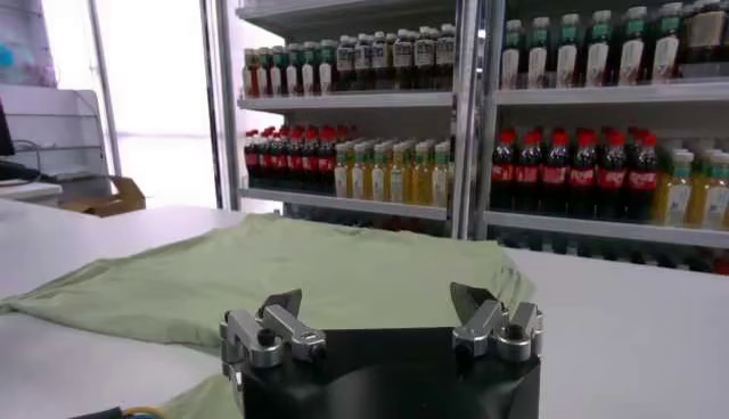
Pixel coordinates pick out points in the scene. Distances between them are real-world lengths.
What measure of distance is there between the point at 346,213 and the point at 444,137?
0.502 meters

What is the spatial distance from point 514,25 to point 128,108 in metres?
2.653

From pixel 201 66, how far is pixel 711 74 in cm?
237.9

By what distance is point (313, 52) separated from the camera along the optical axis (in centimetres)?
132.5

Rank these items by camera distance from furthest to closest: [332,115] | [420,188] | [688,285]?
[332,115]
[420,188]
[688,285]

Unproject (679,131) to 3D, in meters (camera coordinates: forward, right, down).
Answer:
(1.161, 0.977, -0.250)

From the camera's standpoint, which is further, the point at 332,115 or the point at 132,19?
the point at 132,19

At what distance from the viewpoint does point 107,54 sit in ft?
8.466

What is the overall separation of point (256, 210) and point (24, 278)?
1.852 meters

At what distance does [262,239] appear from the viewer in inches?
26.77

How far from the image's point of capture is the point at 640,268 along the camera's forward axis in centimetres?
54.9

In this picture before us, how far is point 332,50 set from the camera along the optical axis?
1301mm

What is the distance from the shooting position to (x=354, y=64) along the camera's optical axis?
1.274 meters

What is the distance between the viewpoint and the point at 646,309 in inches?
17.16

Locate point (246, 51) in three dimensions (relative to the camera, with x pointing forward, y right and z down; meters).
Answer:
(1.447, -0.475, -0.621)

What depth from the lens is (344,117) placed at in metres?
1.607

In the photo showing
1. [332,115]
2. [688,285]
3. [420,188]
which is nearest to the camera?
[688,285]

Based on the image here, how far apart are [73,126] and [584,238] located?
11.031ft

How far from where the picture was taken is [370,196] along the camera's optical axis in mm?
1314

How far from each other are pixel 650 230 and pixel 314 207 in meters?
1.173

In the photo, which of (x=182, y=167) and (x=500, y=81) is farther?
(x=182, y=167)

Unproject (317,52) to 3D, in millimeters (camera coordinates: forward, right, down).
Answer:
(1322, -182, -562)
